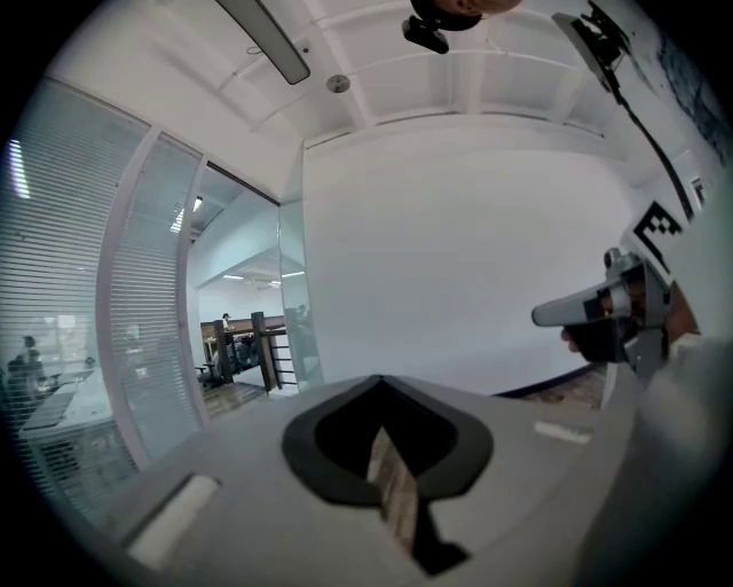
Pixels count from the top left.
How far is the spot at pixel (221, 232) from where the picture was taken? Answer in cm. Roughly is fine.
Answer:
245 cm
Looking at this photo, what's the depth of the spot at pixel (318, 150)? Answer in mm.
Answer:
1840 mm
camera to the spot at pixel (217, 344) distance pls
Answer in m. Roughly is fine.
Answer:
2.32 m
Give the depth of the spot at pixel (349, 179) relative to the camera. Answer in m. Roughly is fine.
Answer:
1.66 m
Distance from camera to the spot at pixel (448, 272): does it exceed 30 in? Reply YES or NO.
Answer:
YES
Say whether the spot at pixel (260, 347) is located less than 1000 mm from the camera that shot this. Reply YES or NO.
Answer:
NO
